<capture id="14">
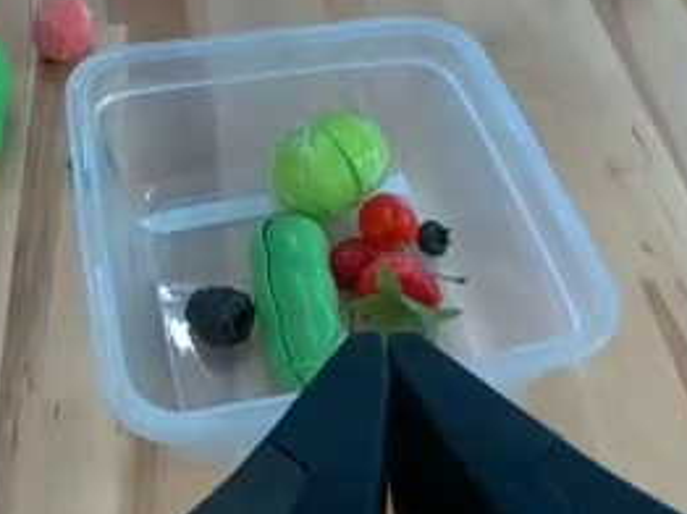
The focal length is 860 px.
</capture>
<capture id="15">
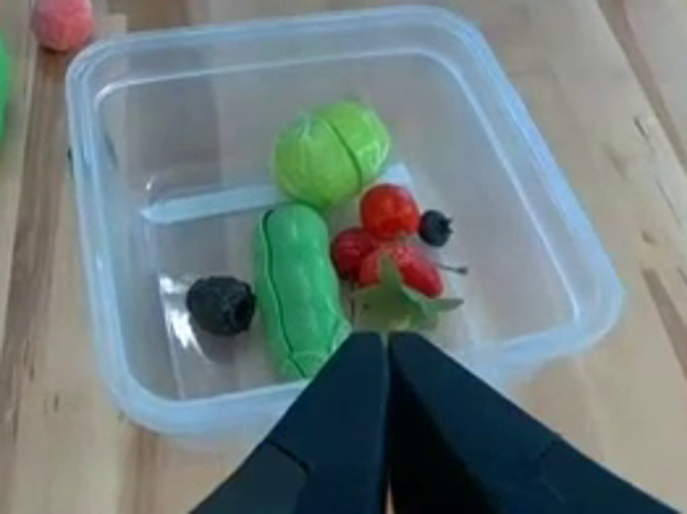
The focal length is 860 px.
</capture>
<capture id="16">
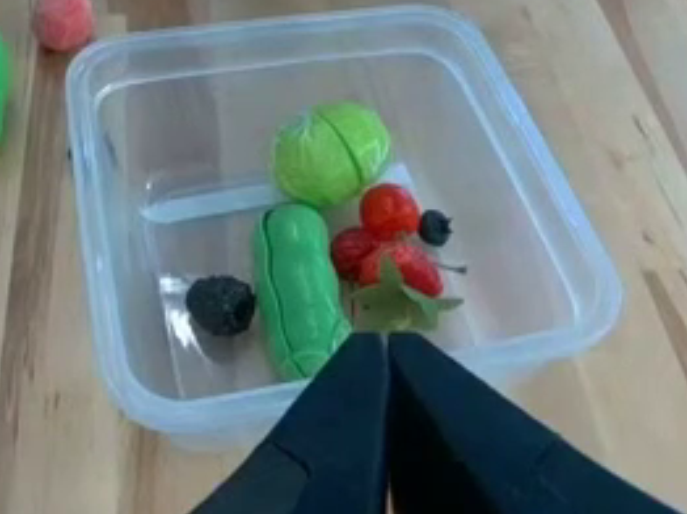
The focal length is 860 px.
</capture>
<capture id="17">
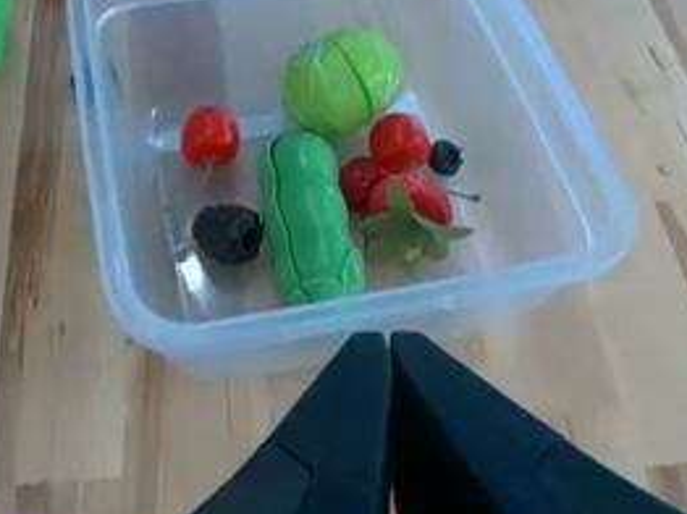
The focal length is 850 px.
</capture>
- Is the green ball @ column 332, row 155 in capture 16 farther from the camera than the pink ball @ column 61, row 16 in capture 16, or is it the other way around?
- The pink ball lies farther out.
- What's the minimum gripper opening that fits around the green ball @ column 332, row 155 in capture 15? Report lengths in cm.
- 5.3 centimetres or so.
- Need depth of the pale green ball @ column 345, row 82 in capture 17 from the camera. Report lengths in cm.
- Looks like 34.0 centimetres.
